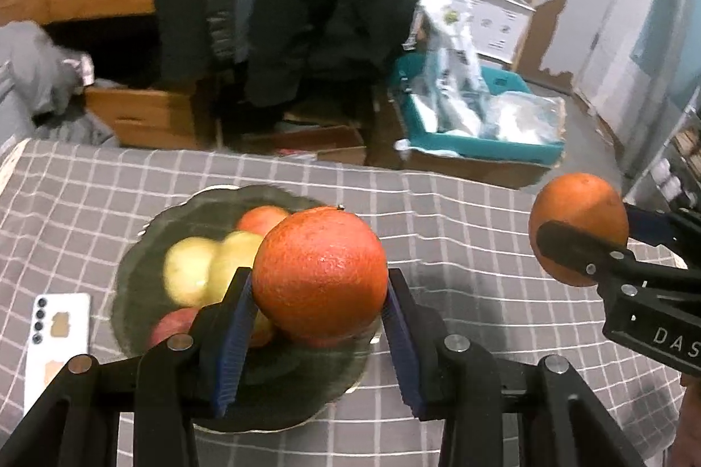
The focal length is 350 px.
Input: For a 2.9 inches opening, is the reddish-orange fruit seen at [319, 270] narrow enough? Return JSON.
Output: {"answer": true}
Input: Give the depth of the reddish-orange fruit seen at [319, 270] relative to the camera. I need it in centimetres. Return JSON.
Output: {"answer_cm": 9.7}
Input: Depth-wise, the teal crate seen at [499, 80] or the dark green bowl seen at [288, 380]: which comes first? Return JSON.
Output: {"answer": "dark green bowl"}
